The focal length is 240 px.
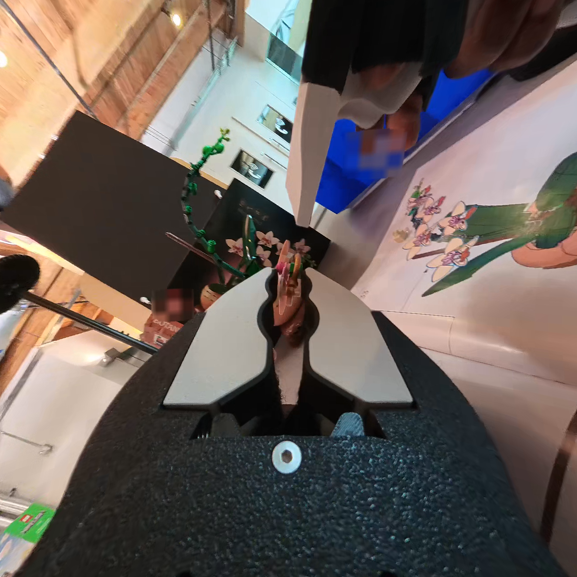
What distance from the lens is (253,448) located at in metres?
0.051

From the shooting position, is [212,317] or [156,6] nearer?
[212,317]

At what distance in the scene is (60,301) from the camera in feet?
13.639

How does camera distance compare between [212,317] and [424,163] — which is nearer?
[212,317]

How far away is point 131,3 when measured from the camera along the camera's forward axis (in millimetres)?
2627

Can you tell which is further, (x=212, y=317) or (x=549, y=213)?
(x=549, y=213)

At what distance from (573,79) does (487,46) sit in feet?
0.304

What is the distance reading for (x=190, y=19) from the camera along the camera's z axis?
385.7 cm

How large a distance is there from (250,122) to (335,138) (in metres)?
5.346

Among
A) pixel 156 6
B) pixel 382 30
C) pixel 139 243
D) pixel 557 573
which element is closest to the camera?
pixel 557 573

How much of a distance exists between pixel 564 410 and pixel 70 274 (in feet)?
18.045

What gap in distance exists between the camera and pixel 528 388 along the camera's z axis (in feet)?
0.285

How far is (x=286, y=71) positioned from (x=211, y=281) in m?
5.920

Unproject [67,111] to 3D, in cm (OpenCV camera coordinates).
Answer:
(-228.3, -181.7, 250.7)

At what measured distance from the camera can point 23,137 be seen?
2406 mm

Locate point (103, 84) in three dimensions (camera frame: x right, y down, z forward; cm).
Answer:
(-238.4, -261.5, 313.1)

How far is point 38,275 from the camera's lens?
1.546 m

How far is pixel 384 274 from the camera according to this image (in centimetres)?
21.3

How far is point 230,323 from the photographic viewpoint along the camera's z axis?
89 mm

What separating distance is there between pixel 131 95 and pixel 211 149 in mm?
4872

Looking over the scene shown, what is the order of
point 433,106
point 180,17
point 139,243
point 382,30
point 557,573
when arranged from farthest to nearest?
point 180,17 → point 139,243 → point 433,106 → point 382,30 → point 557,573

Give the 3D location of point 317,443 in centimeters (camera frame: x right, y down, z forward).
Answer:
(0.6, 3.3, 5.2)

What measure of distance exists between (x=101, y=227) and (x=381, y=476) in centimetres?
62.2
